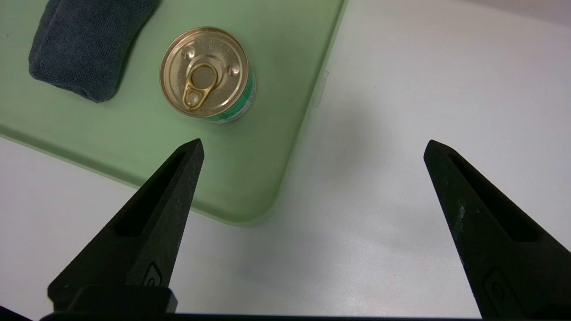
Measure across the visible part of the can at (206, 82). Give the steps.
Actual size ≈ 6.4 cm
Edges: (197, 117), (221, 30)
Size in pixels = √((221 - 197)² + (117 - 30)²) = 90 px
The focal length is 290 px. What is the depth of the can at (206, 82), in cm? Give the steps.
Depth = focal length × actual size / size in pixels = 290 × 6.4 / 90 = 20.6 cm
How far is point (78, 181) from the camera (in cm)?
25.0
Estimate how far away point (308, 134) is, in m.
0.23
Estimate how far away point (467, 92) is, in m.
0.22
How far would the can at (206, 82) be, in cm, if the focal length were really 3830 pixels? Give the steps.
Depth = focal length × actual size / size in pixels = 3830 × 6.4 / 90 = 272.4 cm
